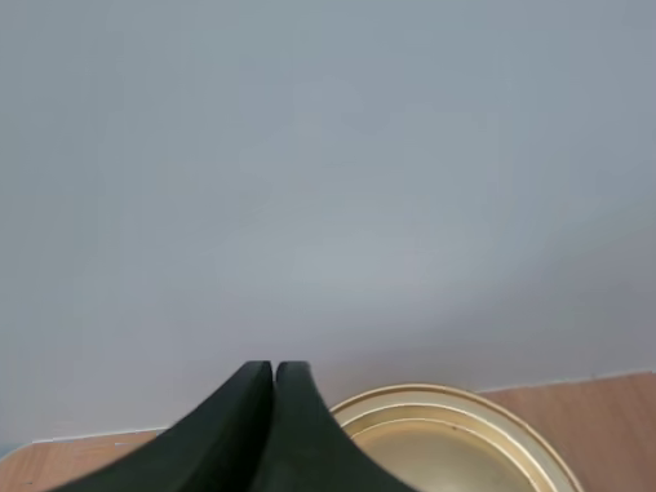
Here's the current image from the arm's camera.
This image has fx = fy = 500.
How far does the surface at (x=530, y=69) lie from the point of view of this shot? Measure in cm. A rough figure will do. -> about 19 centimeters
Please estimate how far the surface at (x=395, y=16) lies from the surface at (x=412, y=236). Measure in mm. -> about 110 millimeters
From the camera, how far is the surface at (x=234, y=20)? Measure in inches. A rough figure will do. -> about 7 inches
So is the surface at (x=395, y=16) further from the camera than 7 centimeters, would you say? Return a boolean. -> true
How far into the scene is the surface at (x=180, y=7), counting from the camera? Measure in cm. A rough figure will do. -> about 17 centimeters
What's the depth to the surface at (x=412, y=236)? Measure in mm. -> about 253 millimeters
